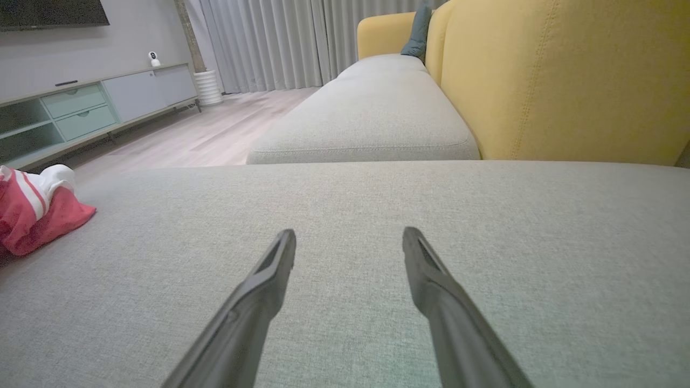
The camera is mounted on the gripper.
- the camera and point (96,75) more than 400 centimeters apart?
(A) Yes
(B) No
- B
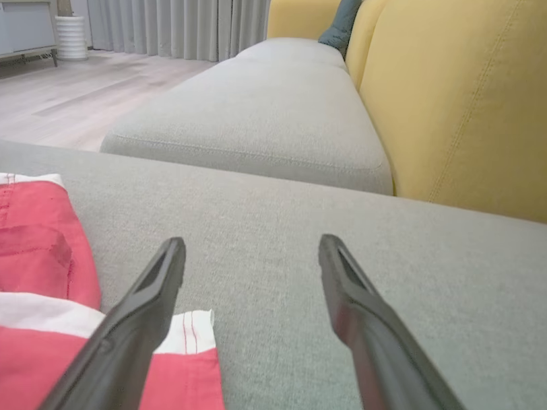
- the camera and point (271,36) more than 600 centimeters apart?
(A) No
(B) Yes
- A
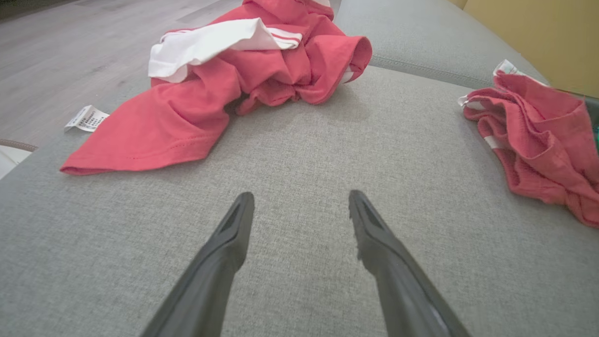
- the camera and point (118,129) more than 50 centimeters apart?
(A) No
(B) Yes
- A
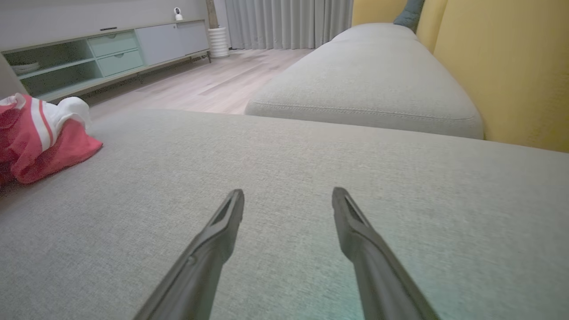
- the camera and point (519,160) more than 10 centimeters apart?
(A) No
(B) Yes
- B
